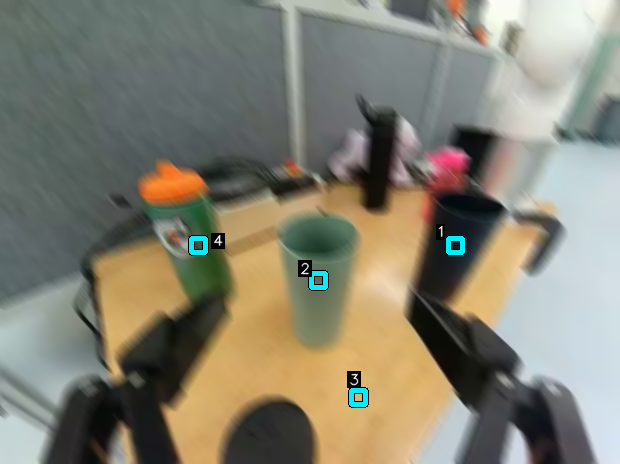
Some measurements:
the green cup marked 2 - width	7 cm.
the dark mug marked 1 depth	31 cm.
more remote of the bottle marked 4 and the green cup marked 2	The bottle.
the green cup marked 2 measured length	18 cm.
